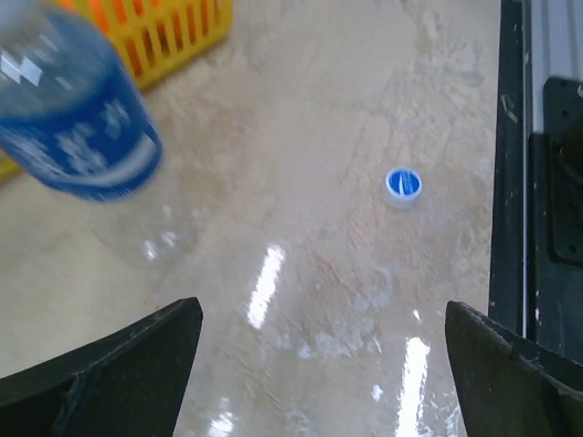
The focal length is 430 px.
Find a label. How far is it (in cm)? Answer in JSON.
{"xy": [93, 150], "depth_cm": 18.6}
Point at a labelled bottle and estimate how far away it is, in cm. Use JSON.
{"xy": [66, 114], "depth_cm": 16.7}
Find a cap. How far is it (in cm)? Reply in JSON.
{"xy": [402, 181], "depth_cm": 33.9}
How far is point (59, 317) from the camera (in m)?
0.281
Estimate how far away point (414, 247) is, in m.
0.330
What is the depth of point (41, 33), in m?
0.157
